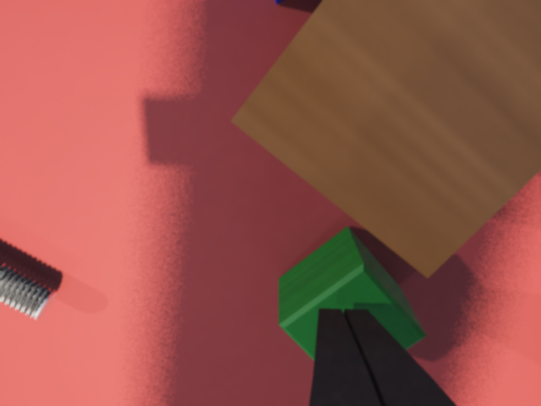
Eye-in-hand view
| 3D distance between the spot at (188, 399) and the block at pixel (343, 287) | 0.10 m |
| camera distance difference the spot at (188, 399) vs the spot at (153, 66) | 0.04 m |
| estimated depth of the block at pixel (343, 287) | 0.12 m |
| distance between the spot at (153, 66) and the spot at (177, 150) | 0.03 m |
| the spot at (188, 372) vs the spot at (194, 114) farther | the spot at (188, 372) |
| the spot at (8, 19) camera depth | 0.13 m |
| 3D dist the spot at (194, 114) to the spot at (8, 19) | 0.06 m |
